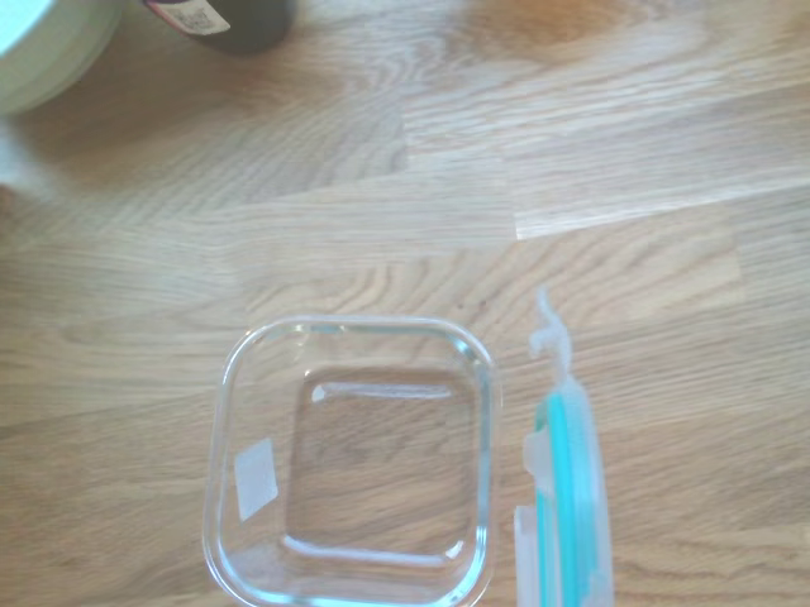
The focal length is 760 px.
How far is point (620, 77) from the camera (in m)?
0.393
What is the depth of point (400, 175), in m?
0.408
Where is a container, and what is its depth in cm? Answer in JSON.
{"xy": [349, 496], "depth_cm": 37.7}
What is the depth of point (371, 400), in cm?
38.5
